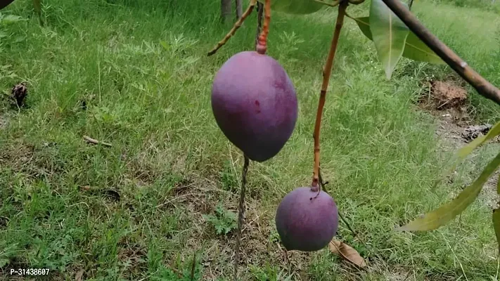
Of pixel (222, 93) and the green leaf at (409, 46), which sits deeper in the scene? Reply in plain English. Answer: The green leaf at (409, 46), by depth.
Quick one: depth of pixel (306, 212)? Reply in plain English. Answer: I'd estimate 34.7 in.
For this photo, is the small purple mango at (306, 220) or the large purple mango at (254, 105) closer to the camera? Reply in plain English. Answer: The large purple mango, by the look of it.
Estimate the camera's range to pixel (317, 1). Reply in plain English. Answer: Looks like 31.9 in.
